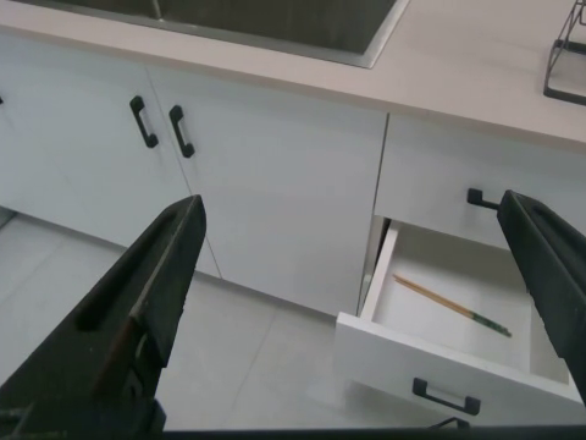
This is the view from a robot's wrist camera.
Give me the depth of the spot at pixel (454, 121).

The spot at pixel (454, 121) sits about 0.486 metres away.

depth of the spot at pixel (573, 358)

Looks like 0.090 metres.

Could you estimate how far the spot at pixel (392, 389) is from the camera?

It's about 0.682 metres away.

